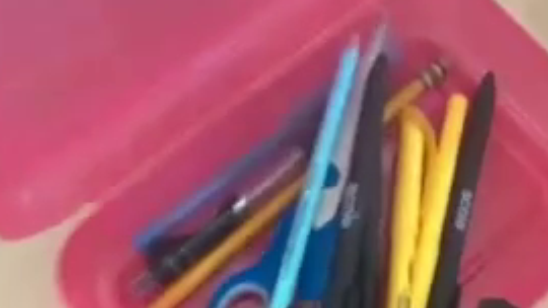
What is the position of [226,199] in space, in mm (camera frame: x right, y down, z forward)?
(-19, 20, 276)

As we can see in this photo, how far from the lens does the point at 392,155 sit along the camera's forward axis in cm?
28.4

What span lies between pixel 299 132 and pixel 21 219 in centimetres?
11.9

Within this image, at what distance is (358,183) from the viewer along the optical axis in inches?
10.35

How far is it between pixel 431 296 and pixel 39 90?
188 millimetres

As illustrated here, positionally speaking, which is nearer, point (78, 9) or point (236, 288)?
point (236, 288)

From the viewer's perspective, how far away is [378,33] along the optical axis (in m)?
0.302

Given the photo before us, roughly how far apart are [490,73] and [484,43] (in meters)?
0.015

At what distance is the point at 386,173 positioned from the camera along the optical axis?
0.917 feet

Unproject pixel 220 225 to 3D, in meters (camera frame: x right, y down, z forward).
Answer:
(-0.021, 0.030, 0.267)

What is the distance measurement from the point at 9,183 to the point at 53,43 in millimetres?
68

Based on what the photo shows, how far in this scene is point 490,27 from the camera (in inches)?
11.45

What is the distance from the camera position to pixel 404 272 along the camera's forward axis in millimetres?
252

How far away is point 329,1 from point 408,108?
2.33 inches

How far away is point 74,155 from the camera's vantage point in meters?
0.280

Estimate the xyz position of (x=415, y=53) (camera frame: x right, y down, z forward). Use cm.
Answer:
(6.6, -4.6, 30.1)

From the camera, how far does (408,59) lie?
300 millimetres

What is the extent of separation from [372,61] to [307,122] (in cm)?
4.1

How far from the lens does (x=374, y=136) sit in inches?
10.77
